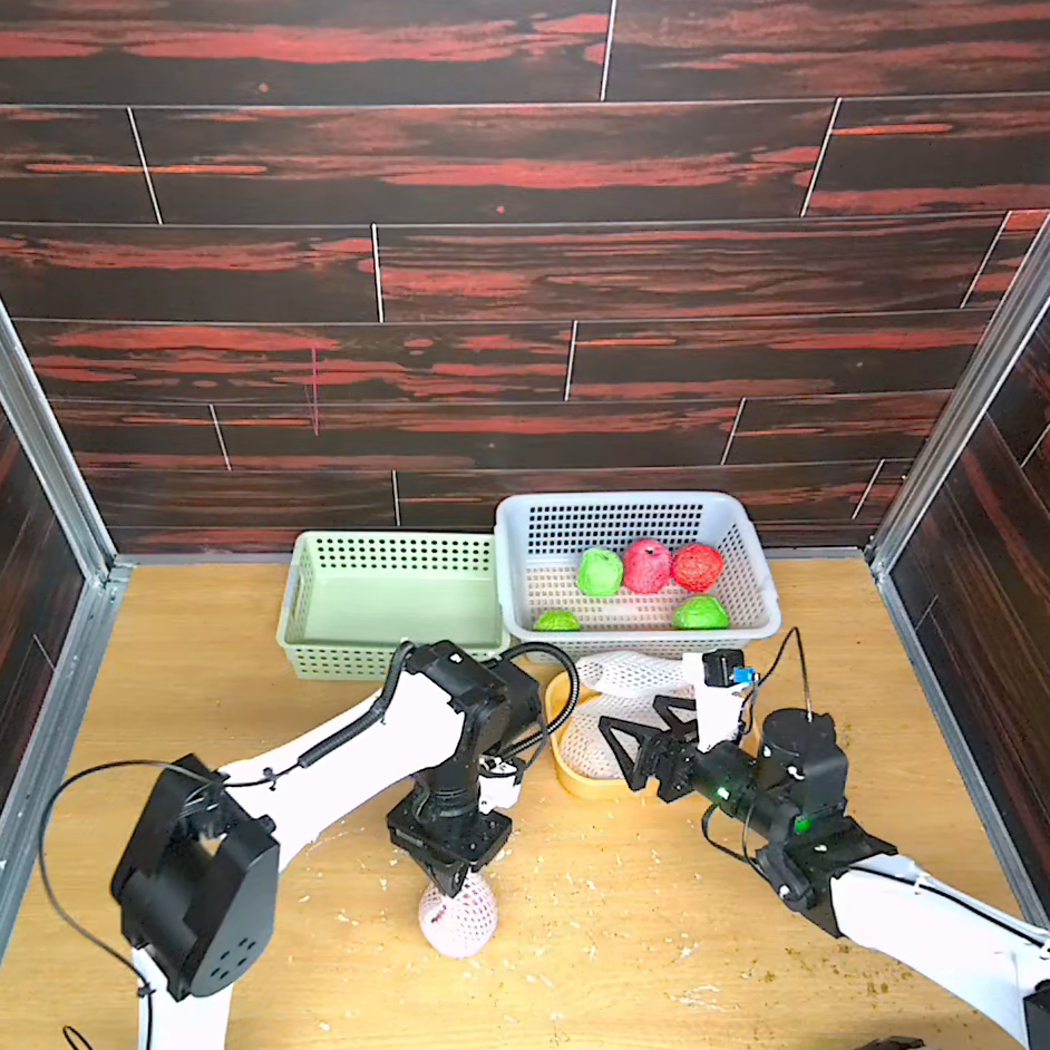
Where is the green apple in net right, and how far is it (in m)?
(601, 573), 1.129 m
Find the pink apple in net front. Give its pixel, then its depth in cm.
(648, 565), 112.1 cm
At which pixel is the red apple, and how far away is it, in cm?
(696, 569), 112.4 cm
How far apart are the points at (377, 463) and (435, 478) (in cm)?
8.3
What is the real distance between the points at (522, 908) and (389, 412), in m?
0.624
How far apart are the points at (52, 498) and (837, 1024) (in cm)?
114.9
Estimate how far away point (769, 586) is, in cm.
104.5
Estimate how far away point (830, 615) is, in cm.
116.1
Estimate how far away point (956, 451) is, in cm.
108.4
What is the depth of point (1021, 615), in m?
0.966
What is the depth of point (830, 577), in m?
1.202
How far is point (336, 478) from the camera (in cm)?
113.1
